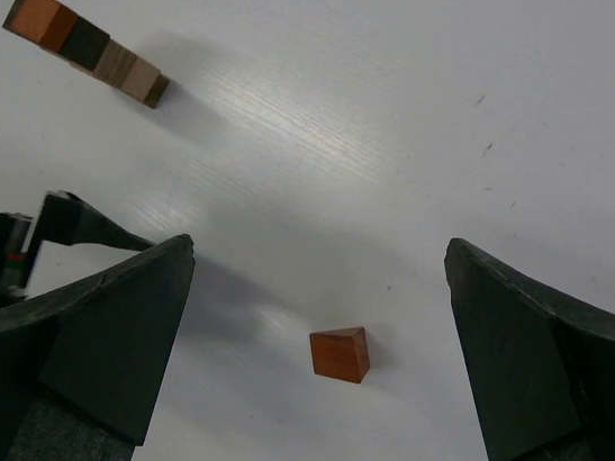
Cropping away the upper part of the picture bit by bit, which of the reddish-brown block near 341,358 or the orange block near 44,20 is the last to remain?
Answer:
The reddish-brown block.
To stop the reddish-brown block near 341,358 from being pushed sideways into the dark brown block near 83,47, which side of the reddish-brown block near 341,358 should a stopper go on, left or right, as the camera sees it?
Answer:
Left.
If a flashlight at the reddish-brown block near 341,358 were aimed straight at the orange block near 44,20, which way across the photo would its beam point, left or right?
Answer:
Left.
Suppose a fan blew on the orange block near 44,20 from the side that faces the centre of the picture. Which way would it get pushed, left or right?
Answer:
Left.
